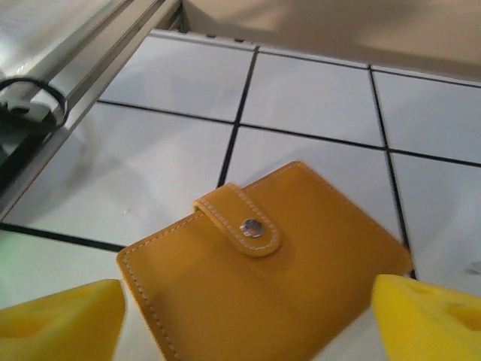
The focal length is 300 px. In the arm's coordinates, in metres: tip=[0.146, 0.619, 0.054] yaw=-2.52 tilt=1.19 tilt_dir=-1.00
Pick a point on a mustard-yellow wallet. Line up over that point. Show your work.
Mustard-yellow wallet: at (316, 256)
Spot straight below the gripper: (240, 312)
Error right in the picture ≈ 0.032 m
Error up in the picture ≈ 0.023 m
Picture right, in the arm's axes = (cos(yaw), sin(yaw)) = (cos(-2.52), sin(-2.52)) = (-0.813, -0.582)
Picture up, in the arm's axes = (-sin(yaw), cos(yaw)) = (0.582, -0.813)
Move = error right × picture right + error up × picture up = 0.032 × (-0.813, -0.582) + 0.023 × (0.582, -0.813) = (-0.013, -0.037) m
Goal = tip + move = (0.146, 0.619) + (-0.013, -0.037) = (0.133, 0.582) m
Length of the move = √((-0.013)² + (-0.037)²) = 0.039 m
Lined up before moving (within 0.02 m)? 0.039 ≥ 0.02, so no
